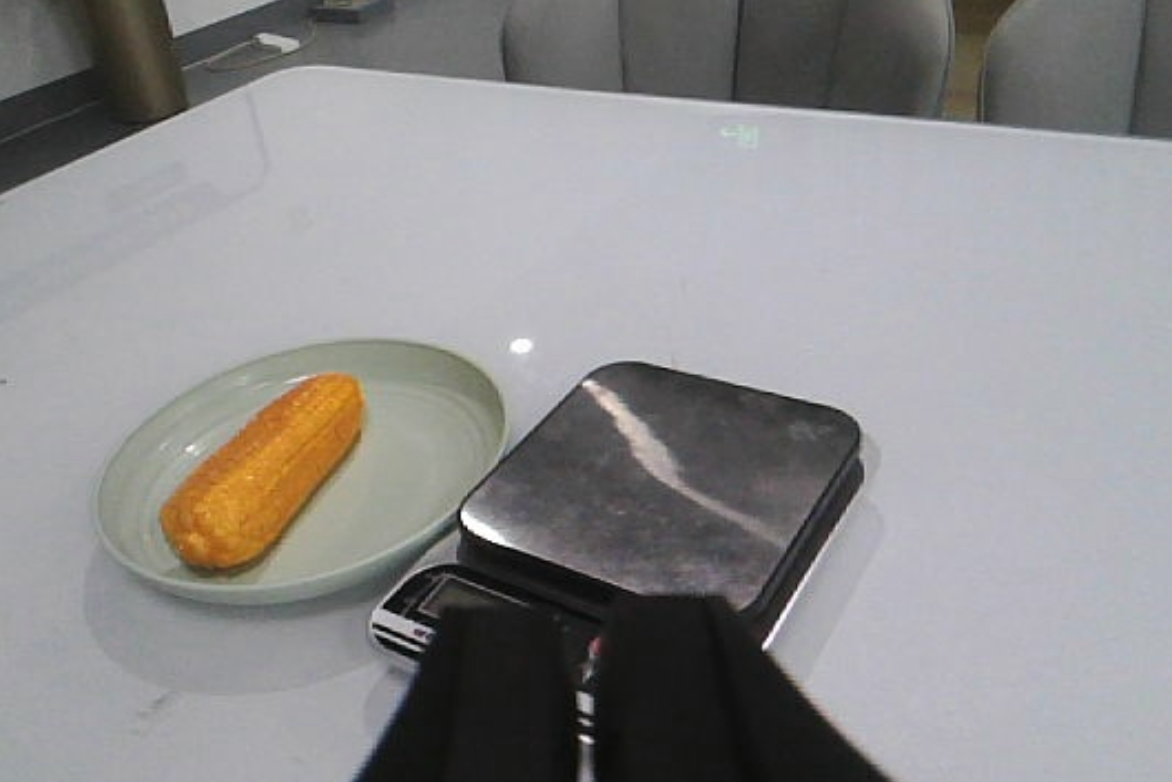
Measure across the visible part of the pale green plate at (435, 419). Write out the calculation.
Real span: about 19.2 cm
Edge pixels: (101, 534), (504, 413)
Apparent span = sqrt((504 - 101)^2 + (534 - 413)^2) = 421 px
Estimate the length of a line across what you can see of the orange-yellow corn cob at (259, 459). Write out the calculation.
Real span: about 4.3 cm
Edge pixels: (236, 436), (302, 502)
Apparent span = sqrt((302 - 236)^2 + (502 - 436)^2) = 93 px
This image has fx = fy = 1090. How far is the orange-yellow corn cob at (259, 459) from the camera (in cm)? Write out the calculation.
Distance = focal length * real span / apparent span = 1090 * 4.3 / 93 = 50.4 cm
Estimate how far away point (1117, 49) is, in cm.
99.3
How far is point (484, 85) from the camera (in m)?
1.058
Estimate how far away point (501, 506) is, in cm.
45.3
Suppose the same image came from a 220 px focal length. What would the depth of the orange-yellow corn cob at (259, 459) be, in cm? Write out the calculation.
Distance = focal length * real span / apparent span = 220 * 4.3 / 93 = 10.2 cm
